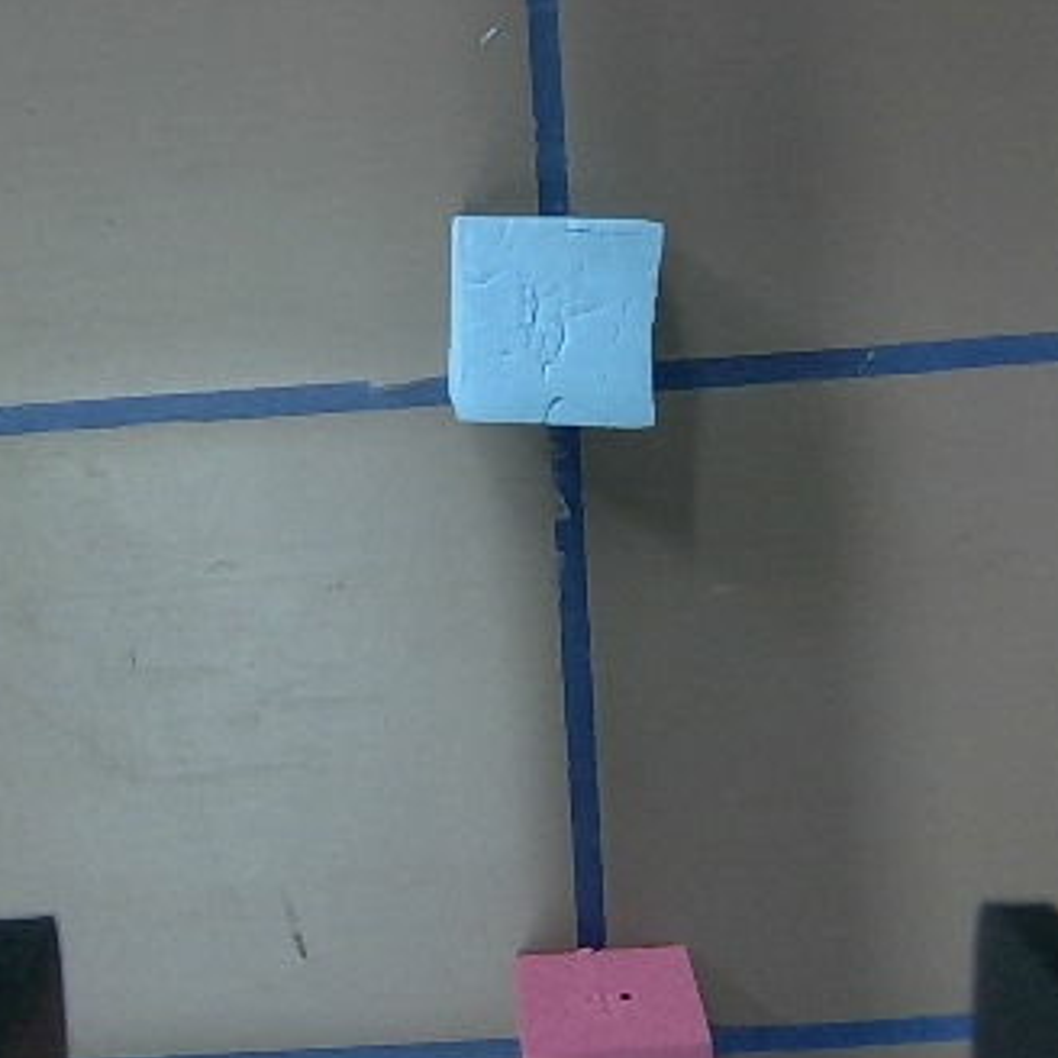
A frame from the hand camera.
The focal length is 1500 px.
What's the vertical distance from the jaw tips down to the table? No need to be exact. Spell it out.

three hundred thirty-seven millimetres

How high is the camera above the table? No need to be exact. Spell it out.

four hundred eighty-eight millimetres

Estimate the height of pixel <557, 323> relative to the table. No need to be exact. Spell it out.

fifty-nine millimetres

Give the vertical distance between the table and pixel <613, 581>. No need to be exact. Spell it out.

zero millimetres

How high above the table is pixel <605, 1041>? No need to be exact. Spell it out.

forty-five millimetres

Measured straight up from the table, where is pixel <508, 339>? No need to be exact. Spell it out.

fifty-nine millimetres

